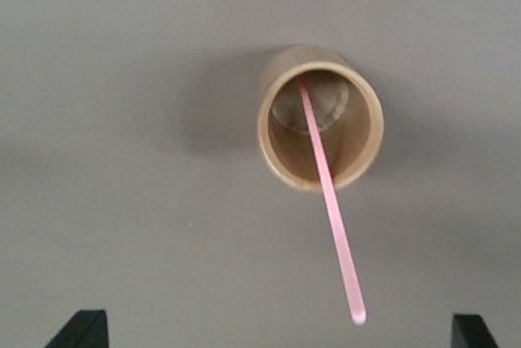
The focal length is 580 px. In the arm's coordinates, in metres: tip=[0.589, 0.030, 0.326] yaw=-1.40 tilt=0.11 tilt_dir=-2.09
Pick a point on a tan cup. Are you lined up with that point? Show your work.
Tan cup: pixel (345, 103)
Spot straight below the gripper: (274, 145)
Offset right in the picture ≈ 0.059 m
Offset up in the picture ≈ 0.009 m
Picture right, in the arm's axes = (cos(yaw), sin(yaw)) = (cos(-1.40), sin(-1.40)) = (0.170, -0.985)
Picture up, in the arm's axes = (-sin(yaw), cos(yaw)) = (0.985, 0.170)
Move = offset right × picture right + offset up × picture up = 0.059 × (0.170, -0.985) + 0.009 × (0.985, 0.170) = (0.019, -0.057) m
New position = tip + move = (0.589, 0.030) + (0.019, -0.057) = (0.608, -0.027) m
Distance to move = √(0.019² + (-0.057)²) = 0.060 m
Lined up (within 0.02 m)? 0.060 ≥ 0.02, so no
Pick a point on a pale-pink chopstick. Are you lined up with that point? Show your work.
Pale-pink chopstick: pixel (353, 288)
Spot straight below the gripper: (274, 145)
Offset right in the picture ≈ 0.039 m
Offset up in the picture ≈ -0.061 m
Picture right, in the arm's axes = (cos(yaw), sin(yaw)) = (cos(-1.40), sin(-1.40)) = (0.170, -0.985)
Picture up, in the arm's axes = (-sin(yaw), cos(yaw)) = (0.985, 0.170)
Move = offset right × picture right + offset up × picture up = 0.039 × (0.170, -0.985) + (-0.061) × (0.985, 0.170) = (-0.053, -0.049) m
New position = tip + move = (0.589, 0.030) + (-0.053, -0.049) = (0.536, -0.019) m
Distance to move = √((-0.053)² + (-0.049)²) = 0.072 m
Lined up (within 0.02 m)? 0.072 ≥ 0.02, so no
